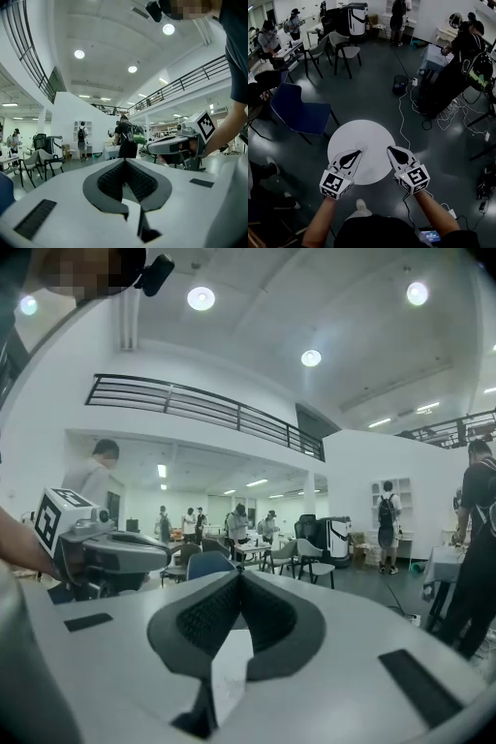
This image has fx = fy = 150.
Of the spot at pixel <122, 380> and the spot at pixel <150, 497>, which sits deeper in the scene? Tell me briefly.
the spot at pixel <150, 497>
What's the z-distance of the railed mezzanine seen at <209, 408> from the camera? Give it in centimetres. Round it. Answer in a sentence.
The depth is 295 centimeters.
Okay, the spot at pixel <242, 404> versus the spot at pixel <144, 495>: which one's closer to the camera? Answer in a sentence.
It looks like the spot at pixel <242, 404> is nearer.
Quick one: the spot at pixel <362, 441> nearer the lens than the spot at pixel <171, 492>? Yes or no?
Yes
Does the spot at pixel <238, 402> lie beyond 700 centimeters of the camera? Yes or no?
No
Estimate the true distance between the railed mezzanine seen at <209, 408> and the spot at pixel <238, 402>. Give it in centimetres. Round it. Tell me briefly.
Around 83 centimeters, point to point.
